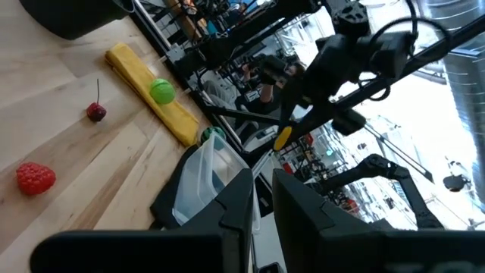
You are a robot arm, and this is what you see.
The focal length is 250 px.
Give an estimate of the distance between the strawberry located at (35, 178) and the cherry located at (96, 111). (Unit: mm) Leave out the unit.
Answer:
135
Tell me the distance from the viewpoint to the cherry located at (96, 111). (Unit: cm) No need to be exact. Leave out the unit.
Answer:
31
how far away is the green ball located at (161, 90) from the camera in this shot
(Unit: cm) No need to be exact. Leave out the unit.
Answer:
48
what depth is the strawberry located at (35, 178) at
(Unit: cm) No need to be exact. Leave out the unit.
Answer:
20
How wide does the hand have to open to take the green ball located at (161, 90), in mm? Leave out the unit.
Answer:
48
